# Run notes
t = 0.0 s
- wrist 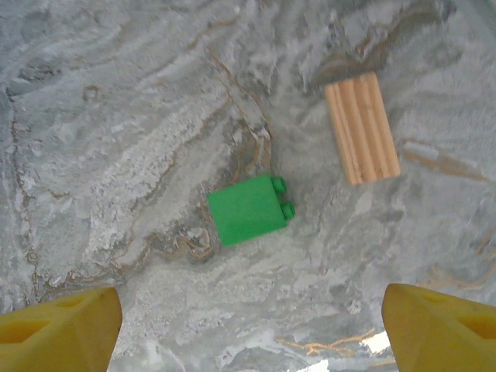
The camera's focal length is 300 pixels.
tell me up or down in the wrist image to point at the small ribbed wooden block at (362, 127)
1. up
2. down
1
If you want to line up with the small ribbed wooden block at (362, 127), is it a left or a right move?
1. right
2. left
1
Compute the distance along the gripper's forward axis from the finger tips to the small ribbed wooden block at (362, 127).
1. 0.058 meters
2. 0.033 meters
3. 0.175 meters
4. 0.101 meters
4
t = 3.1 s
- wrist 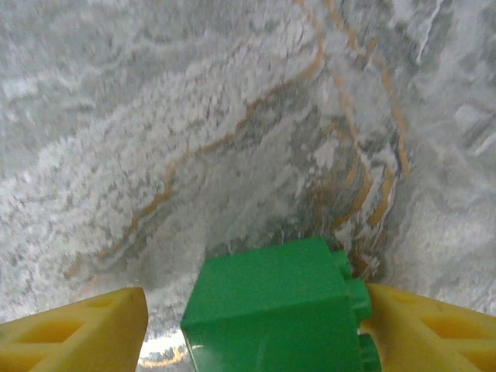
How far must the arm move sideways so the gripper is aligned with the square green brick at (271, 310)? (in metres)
0.004 meters right
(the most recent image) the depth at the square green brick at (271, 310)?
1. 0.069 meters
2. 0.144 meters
1
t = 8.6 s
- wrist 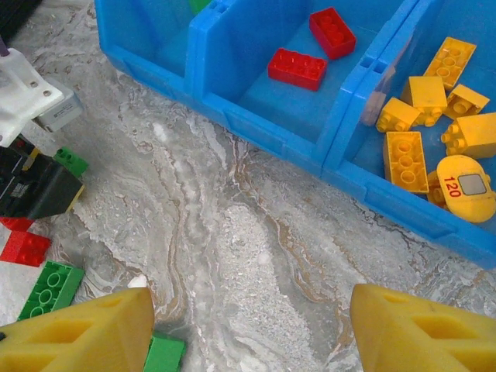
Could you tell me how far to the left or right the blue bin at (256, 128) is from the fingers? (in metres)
0.007 meters right
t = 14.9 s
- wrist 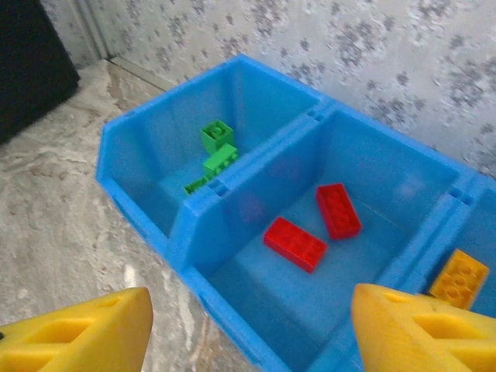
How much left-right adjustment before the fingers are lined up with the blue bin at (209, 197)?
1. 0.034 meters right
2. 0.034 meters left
2
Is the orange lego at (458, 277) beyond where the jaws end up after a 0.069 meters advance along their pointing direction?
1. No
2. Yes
2
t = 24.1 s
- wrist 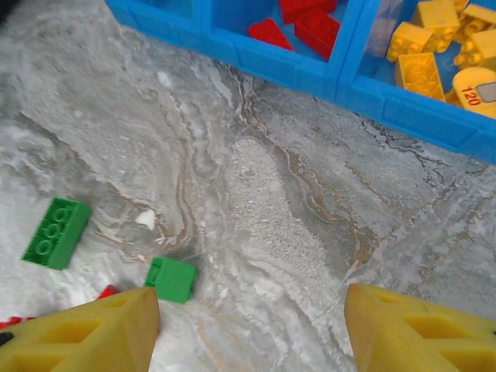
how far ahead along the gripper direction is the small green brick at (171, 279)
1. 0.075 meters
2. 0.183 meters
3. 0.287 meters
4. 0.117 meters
4
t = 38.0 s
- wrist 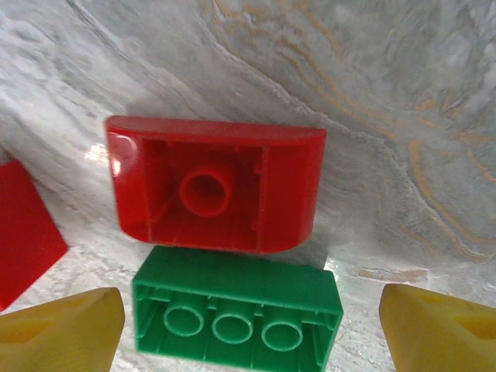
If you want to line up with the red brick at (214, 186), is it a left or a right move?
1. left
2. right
1
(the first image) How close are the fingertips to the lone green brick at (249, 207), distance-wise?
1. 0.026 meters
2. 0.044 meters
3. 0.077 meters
3
